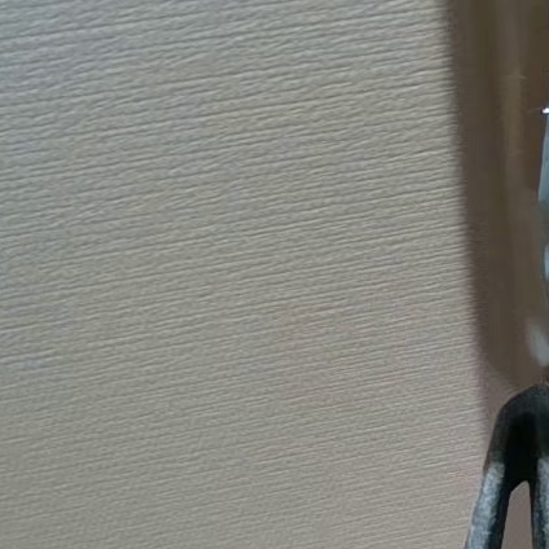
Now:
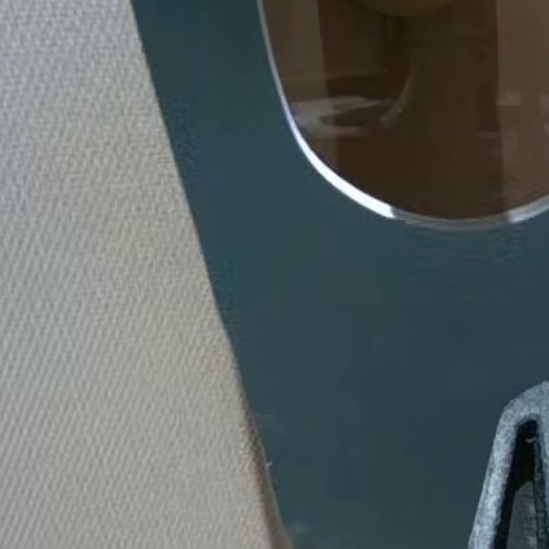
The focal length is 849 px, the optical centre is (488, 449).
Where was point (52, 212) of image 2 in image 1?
out of view
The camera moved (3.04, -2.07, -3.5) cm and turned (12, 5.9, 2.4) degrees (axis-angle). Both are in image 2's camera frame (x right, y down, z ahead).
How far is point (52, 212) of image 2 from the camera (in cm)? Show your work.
In image 1: out of view, so can't triangulate
Depth ~ 16.0 cm
